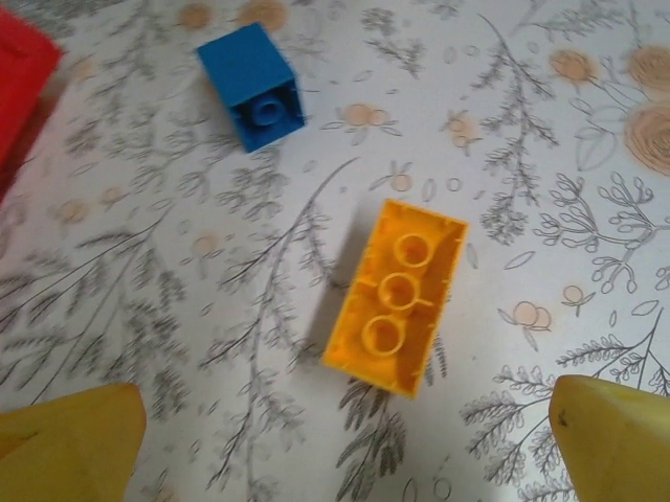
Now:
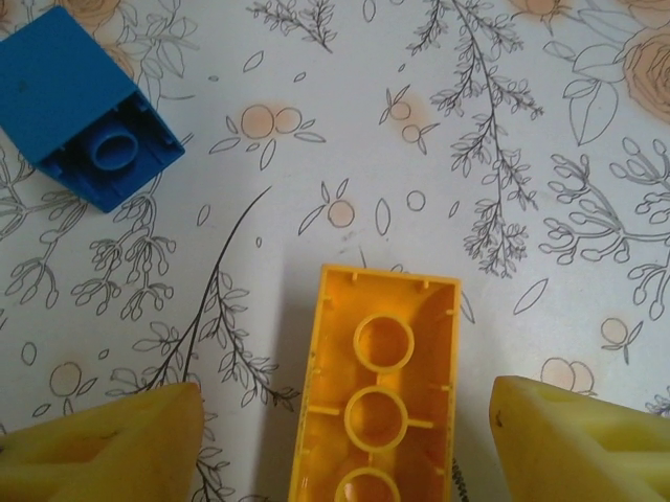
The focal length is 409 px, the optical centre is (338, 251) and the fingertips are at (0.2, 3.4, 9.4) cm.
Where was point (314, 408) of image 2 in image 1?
[361, 279]
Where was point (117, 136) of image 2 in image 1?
[272, 104]
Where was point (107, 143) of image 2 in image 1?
[265, 107]
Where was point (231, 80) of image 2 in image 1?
[345, 85]
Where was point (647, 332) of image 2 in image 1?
[597, 299]
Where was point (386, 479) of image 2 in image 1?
[398, 325]
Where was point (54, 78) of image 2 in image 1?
[249, 62]
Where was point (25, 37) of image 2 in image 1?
[238, 35]
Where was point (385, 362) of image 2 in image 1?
[412, 261]
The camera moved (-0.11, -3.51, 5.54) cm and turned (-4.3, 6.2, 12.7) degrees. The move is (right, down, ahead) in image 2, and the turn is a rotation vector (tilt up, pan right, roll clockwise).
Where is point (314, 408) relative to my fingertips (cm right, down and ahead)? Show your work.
In image 1: (361, 279)
Lens distortion: small
Corrected for the turn = (361, 279) rotated by (4.3, -6.2, -12.7) degrees = (319, 248)
Disparity in y = 248 - 408 = -160 px
Pixels from centre = 248 - 251 = -3 px
Depth = (focal length × move down - pixels from centre × move ahead) / disparity = (409 × (-3.51) - (-3) × 5.54) / (-160) = (-1435.59 - (-16.62)) / (-160) = -1418.97 / (-160) = 8.9 cm
Right of the camera = (x - centre x) × depth / focal length = (314 - 338) × 8.9 / 409 = -0.5 cm
Down from the camera = (y - centre y) × depth / focal length = (408 - 251) × 8.9 / 409 = 3.4 cm
From the fingertips = (right, down, depth) - fingertips = (-0.5, 3.4, 8.9) - (0.2, 3.4, 9.4) = (-0.7, 0.0, -0.5) cm
Between the fingers? yes
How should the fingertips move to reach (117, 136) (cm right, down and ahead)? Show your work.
In image 1: (272, 104)
Lens distortion: small
Corrected for the turn = (272, 104) rotated by (4.3, -6.2, -12.7) degrees = (187, 88)
Disparity in x = 187 - 117 = 70 px
Pixels from centre = 187 - 338 = -151 px
Depth = (focal length × move right - pixels from centre × move ahead) / disparity = (409 × (-0.11) - (-151) × 5.54) / 70 = (-44.99 - (-836.54)) / 70 = 791.55 / 70 = 11.3 cm
Right of the camera = (x - centre x) × depth / focal length = (117 - 338) × 11.3 / 409 = -6.1 cm
Down from the camera = (y - centre y) × depth / focal length = (136 - 251) × 11.3 / 409 = -3.2 cm
From the fingertips = (right, down, depth) - fingertips = (-6.1, -3.2, 11.3) - (0.2, 3.4, 9.4) = (-6.3, -6.6, 1.9) cm
Between the fingers? no
